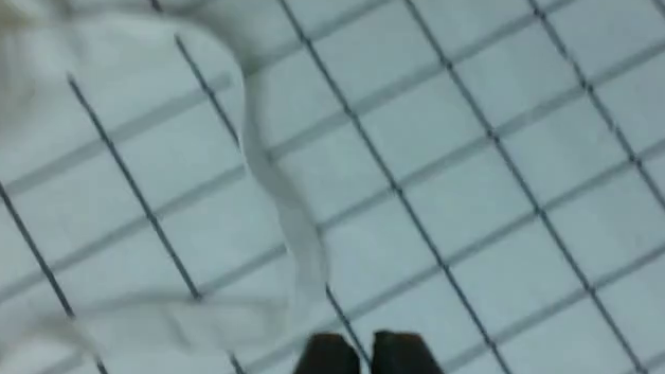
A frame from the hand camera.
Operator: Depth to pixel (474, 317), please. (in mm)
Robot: 400
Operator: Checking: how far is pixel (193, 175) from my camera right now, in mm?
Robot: 405
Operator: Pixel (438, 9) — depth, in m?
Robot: 0.414
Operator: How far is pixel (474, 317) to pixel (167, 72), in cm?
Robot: 16.7
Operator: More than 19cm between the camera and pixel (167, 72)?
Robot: Yes
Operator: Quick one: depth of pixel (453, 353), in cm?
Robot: 39.6
